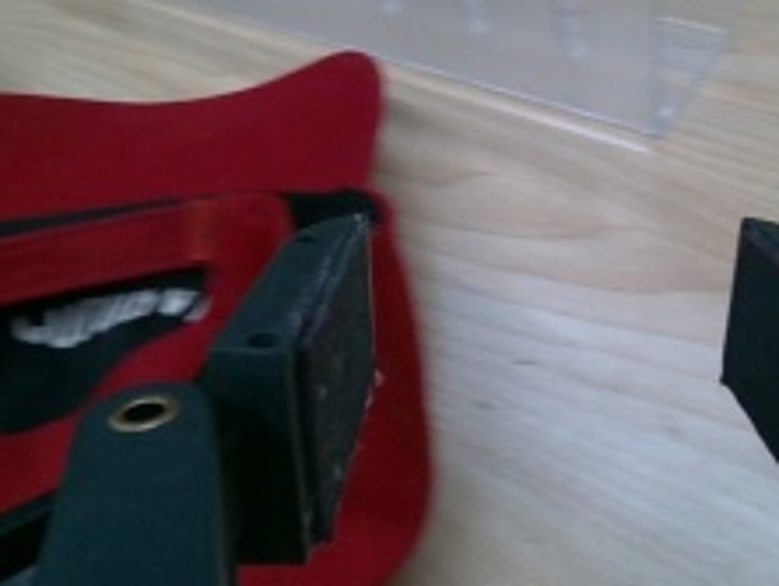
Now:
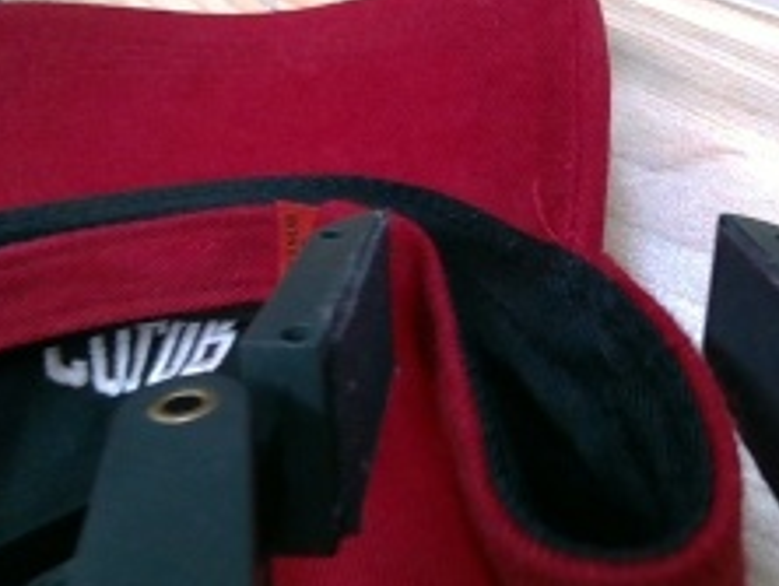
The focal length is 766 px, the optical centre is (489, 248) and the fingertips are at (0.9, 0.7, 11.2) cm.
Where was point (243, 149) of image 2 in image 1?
[157, 185]
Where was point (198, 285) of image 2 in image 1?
[134, 261]
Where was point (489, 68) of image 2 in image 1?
[323, 127]
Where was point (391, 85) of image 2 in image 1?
[259, 142]
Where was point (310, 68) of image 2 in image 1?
[207, 135]
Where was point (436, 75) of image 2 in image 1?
[289, 133]
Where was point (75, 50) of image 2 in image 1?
[31, 123]
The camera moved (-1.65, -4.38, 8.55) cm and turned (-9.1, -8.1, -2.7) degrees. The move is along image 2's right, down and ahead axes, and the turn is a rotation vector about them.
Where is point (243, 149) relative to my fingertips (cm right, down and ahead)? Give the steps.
In image 1: (157, 185)
Lens distortion: small
Without the rotation = (157, 185) rotated by (9.1, 8.1, 2.7) degrees = (278, 53)
Shift in y = 53 − 149 = -96 px
Pixels from centre = 53 − 248 = -195 px
Depth = (focal length × move down − pixels from centre × move ahead) / shift = (766 × (-4.38) − (-195) × 8.55) / (-96) = (-3355.08 − (-1667.25)) / (-96) = -1687.83 / (-96) = 17.6 cm
Right of the camera = (x − centre x) × depth / focal length = (243 − 489) × 17.6 / 766 = -5.7 cm
Down from the camera = (y − centre y) × depth / focal length = (149 − 248) × 17.6 / 766 = -2.3 cm
Offset = (right, down, depth) − fingertips = (-5.7, -2.3, 17.6) − (0.9, 0.7, 11.2) = (-6.6, -3.0, 6.4) cm
Between the fingers? no
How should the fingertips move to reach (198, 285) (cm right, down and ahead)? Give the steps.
In image 1: (134, 261)
Lens distortion: small
Without the rotation = (134, 261) rotated by (9.1, 8.1, 2.7) degrees = (258, 127)
Shift in y = 127 − 285 = -158 px
Pixels from centre = 127 − 248 = -121 px
Depth = (focal length × move down − pixels from centre × move ahead) / shift = (766 × (-4.38) − (-121) × 8.55) / (-158) = (-3355.08 − (-1034.55)) / (-158) = -2320.53 / (-158) = 14.7 cm
Right of the camera = (x − centre x) × depth / focal length = (198 − 489) × 14.7 / 766 = -5.6 cm
Down from the camera = (y − centre y) × depth / focal length = (285 − 248) × 14.7 / 766 = 0.7 cm
Offset = (right, down, depth) − fingertips = (-5.6, 0.7, 14.7) − (0.9, 0.7, 11.2) = (-6.5, 0.0, 3.5) cm
Between the fingers? no
